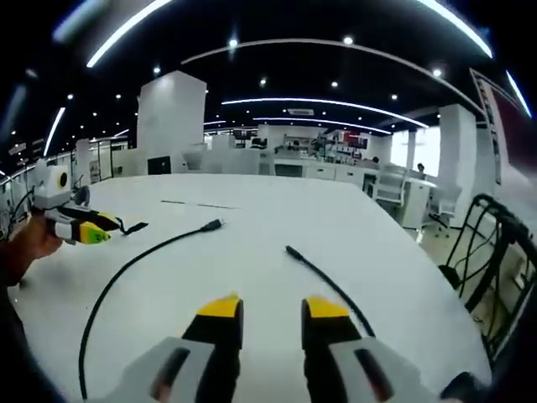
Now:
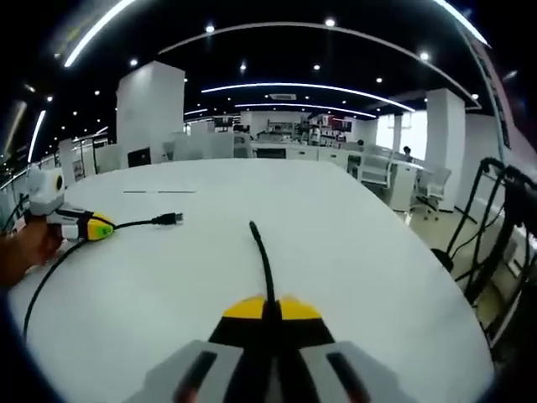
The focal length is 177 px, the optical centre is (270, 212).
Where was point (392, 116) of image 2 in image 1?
[406, 132]
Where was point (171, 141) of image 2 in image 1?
[193, 152]
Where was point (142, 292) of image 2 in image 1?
[223, 294]
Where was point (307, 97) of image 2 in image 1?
[324, 113]
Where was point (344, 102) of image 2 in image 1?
[360, 118]
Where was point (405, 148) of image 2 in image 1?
[419, 165]
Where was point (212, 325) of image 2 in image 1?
[291, 313]
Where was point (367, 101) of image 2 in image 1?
[382, 117]
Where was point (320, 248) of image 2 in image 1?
[354, 261]
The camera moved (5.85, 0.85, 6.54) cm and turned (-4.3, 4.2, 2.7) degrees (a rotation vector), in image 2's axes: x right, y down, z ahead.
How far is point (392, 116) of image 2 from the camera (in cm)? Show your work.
Same point in image 1: (406, 132)
Lens distortion: too large to triangulate
Depth ≈ 409.8 cm
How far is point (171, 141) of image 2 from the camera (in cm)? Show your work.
Same point in image 1: (193, 152)
Lens distortion: too large to triangulate
Depth ≈ 224.8 cm
